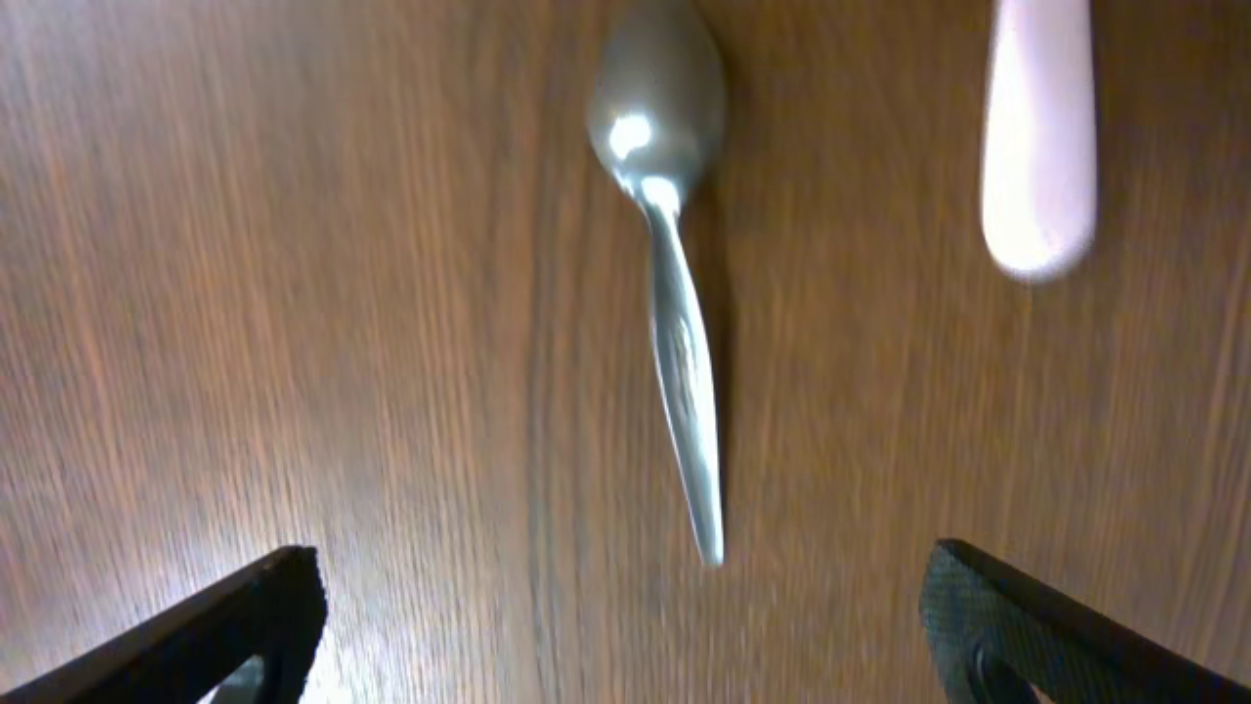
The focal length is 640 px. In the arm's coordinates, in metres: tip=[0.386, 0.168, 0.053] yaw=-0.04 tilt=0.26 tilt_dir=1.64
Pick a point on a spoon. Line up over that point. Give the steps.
Spoon: pixel (657, 104)
Going straight down, the gripper lands at: (630, 443)
Offset right in the picture ≈ 0.004 m
Offset up in the picture ≈ 0.076 m
Picture right, in the arm's axes = (cos(yaw), sin(yaw)) = (cos(-0.04), sin(-0.04)) = (0.999, -0.040)
Picture up, in the arm's axes = (-sin(yaw), cos(yaw)) = (0.040, 0.999)
Move = offset right × picture right + offset up × picture up = 0.004 × (0.999, -0.040) + 0.076 × (0.040, 0.999) = (0.007, 0.076) m
Target = tip + move = (0.386, 0.168) + (0.007, 0.076) = (0.393, 0.244) m
Distance to move = √(0.007² + 0.076²) = 0.076 m
Lined up before moving (within 0.02 m)? 0.076 ≥ 0.02, so no
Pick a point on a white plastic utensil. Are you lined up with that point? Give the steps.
White plastic utensil: pixel (1040, 188)
Going straight down, the gripper lands at: (630, 443)
Offset right in the picture ≈ 0.088 m
Offset up in the picture ≈ 0.062 m
Picture right, in the arm's axes = (cos(yaw), sin(yaw)) = (cos(-0.04), sin(-0.04)) = (0.999, -0.040)
Picture up, in the arm's axes = (-sin(yaw), cos(yaw)) = (0.040, 0.999)
Move = offset right × picture right + offset up × picture up = 0.088 × (0.999, -0.040) + 0.062 × (0.040, 0.999) = (0.090, 0.058) m
Target = tip + move = (0.386, 0.168) + (0.090, 0.058) = (0.476, 0.226) m
Distance to move = √(0.090² + 0.058²) = 0.107 m
Lined up (within 0.02 m)? 0.107 ≥ 0.02, so no
